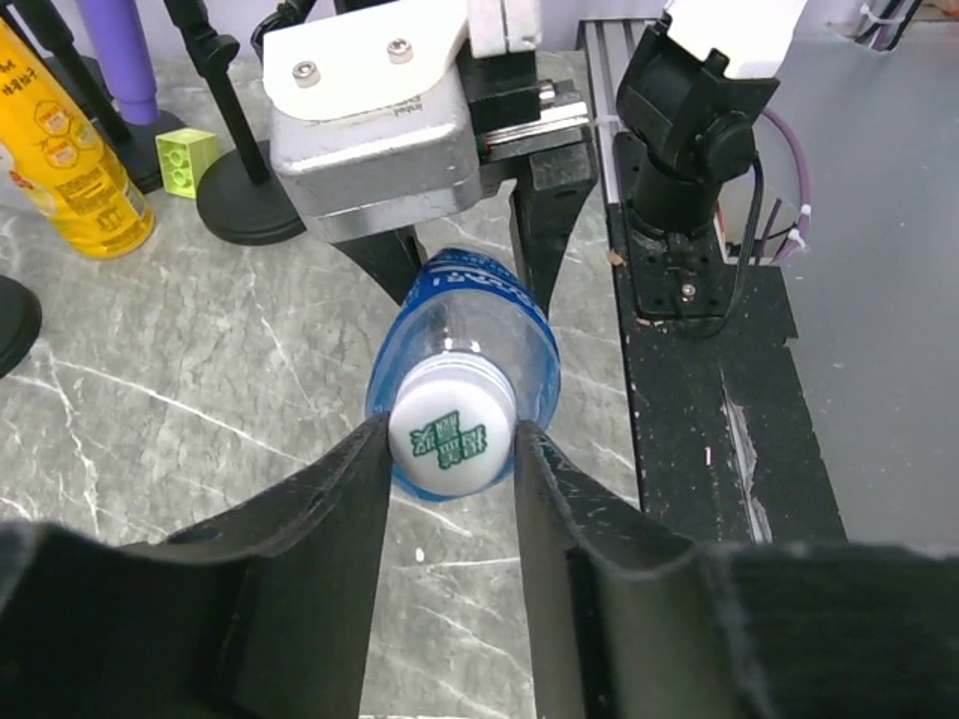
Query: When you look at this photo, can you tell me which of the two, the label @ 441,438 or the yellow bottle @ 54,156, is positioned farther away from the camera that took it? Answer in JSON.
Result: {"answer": "yellow bottle"}
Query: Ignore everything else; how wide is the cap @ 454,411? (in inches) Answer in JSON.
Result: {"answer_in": 1.1}
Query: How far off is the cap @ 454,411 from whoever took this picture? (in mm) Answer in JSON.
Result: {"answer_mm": 134}
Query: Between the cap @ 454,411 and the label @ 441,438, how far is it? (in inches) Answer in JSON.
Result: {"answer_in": 0.3}
